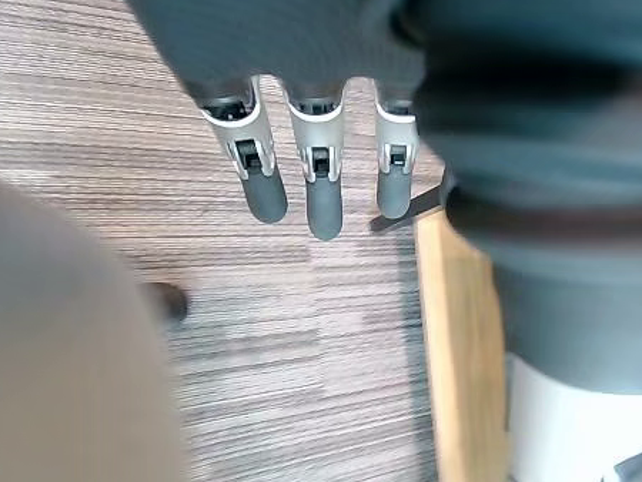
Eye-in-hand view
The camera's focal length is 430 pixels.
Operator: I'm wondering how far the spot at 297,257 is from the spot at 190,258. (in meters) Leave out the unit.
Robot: 0.141
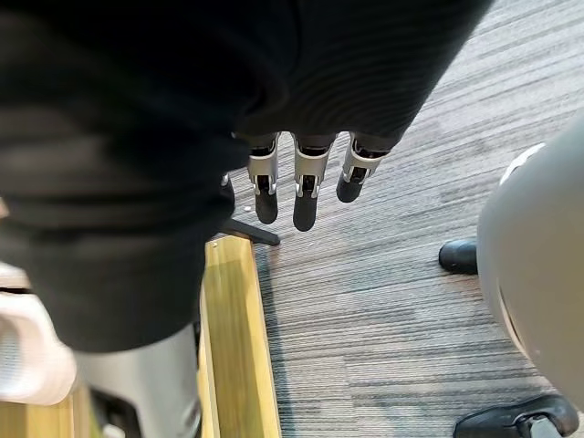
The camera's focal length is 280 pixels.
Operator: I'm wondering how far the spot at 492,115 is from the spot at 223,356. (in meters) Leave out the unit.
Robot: 0.707
